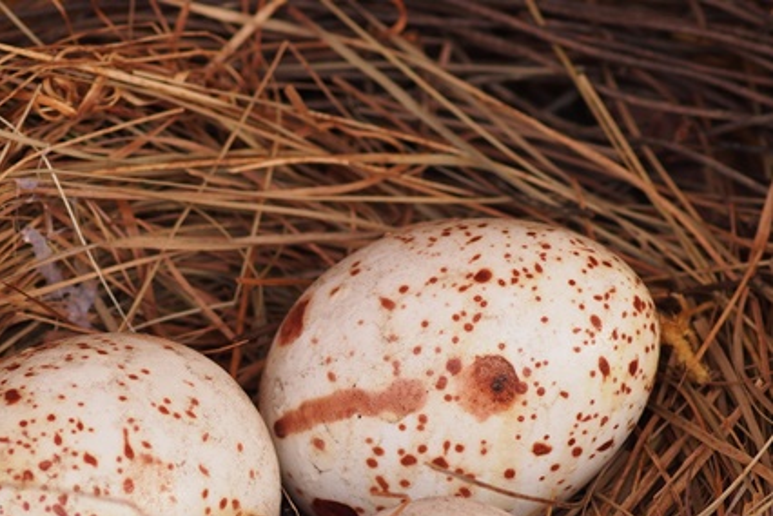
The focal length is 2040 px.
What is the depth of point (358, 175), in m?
0.117
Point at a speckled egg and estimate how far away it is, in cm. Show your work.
Pixel: (459, 371)
Opposite edges: (267, 422), (655, 317)
Apparent span = sqrt((655 - 267)**2 + (422 - 317)**2) = 402 px
Real span ~ 2.0 cm
Distance from the camera = focal length * real span / apparent span = 2040 * 2.0 / 402 = 10.1 cm
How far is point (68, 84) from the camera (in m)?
0.110
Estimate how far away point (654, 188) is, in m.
0.113
